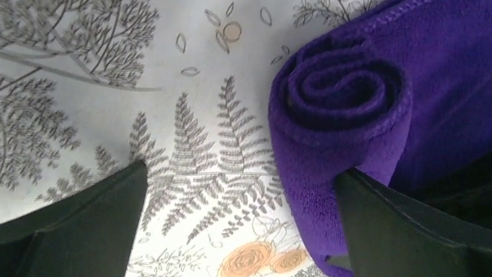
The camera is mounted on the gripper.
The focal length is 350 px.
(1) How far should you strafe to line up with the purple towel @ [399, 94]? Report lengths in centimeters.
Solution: 6.1 centimeters right.
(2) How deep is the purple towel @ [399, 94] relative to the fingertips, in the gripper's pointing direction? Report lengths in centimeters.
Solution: 1.5 centimeters.
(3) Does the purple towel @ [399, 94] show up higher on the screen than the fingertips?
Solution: Yes.
